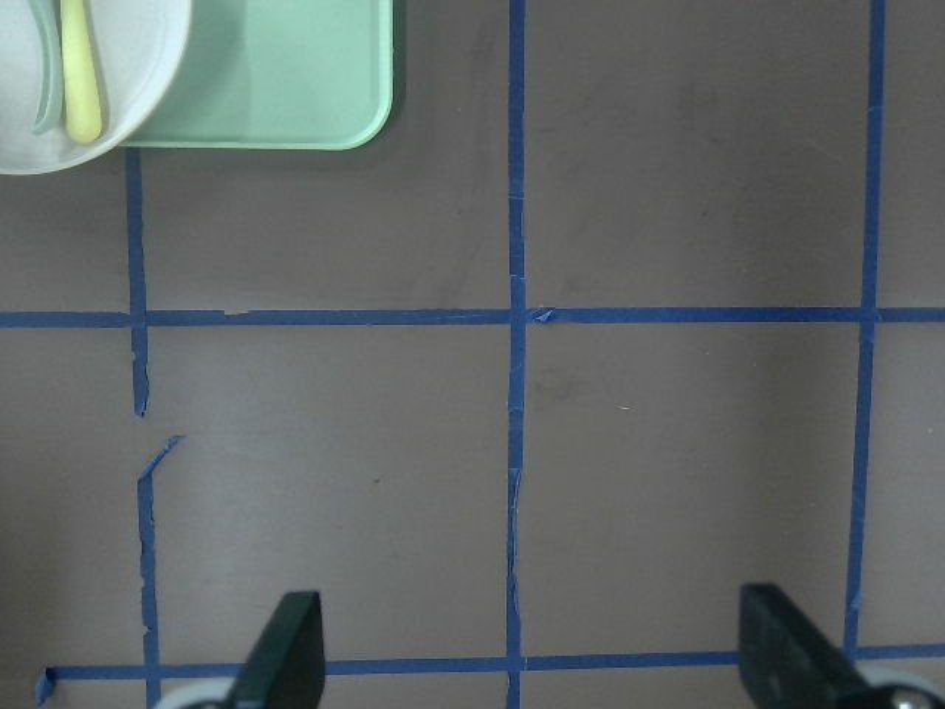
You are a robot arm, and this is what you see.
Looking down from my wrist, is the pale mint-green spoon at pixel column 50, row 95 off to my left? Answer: yes
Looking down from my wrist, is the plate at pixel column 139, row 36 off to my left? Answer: yes
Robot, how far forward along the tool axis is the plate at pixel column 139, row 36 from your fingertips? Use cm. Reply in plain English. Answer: Moving straight along its axis, the tool tip reaches the level of the plate at pixel column 139, row 36 after 28.7 centimeters.
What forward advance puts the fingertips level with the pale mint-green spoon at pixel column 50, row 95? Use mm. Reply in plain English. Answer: The pale mint-green spoon at pixel column 50, row 95 lies ahead of the gripper tips, along the gripper axis, by 279 millimeters.
